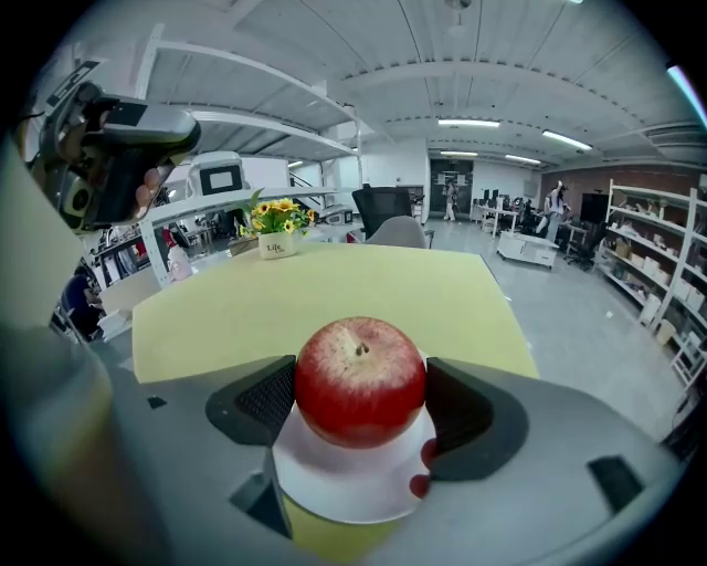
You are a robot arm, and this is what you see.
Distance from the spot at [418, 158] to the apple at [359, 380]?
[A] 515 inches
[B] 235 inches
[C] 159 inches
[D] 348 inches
B
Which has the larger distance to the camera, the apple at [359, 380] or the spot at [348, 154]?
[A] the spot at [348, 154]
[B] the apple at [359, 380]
A
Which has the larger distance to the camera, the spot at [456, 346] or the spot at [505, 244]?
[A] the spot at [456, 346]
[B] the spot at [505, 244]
B
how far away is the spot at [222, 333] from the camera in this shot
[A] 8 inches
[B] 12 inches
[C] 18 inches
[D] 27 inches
A
